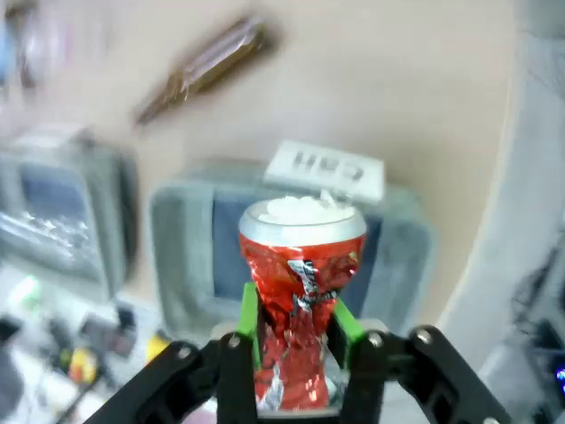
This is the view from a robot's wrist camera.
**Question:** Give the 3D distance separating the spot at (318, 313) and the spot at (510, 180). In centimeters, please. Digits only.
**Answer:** 126.7

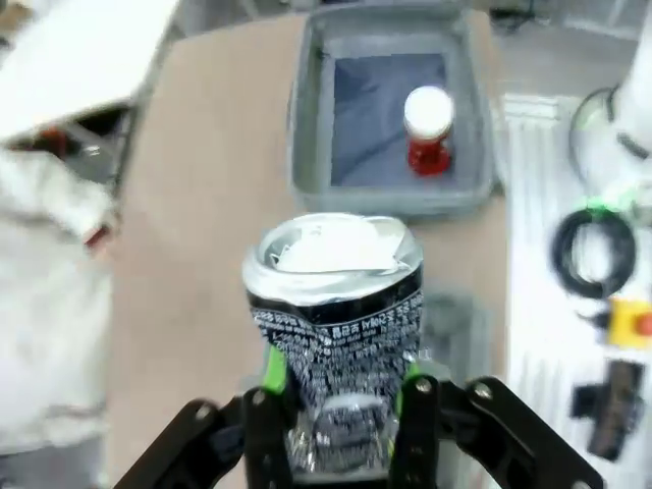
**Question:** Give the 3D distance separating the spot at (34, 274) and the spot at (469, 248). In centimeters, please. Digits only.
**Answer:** 67.2

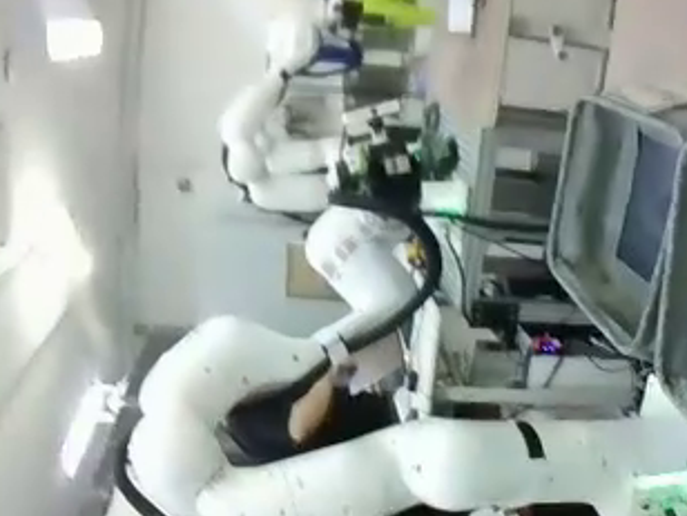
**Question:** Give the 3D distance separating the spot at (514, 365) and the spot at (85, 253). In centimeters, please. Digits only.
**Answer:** 293.1

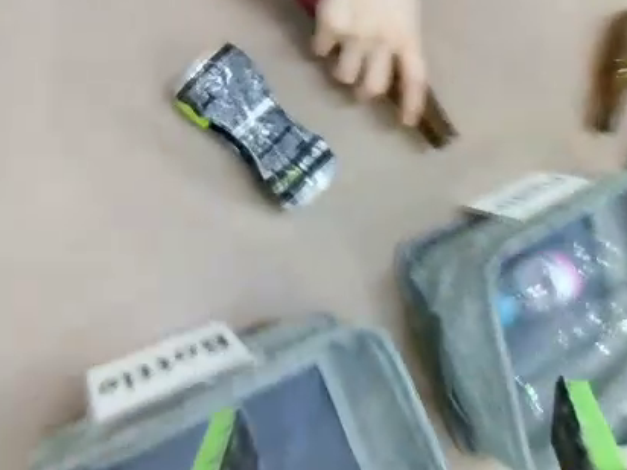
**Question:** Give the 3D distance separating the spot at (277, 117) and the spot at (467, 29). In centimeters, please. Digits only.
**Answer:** 25.8

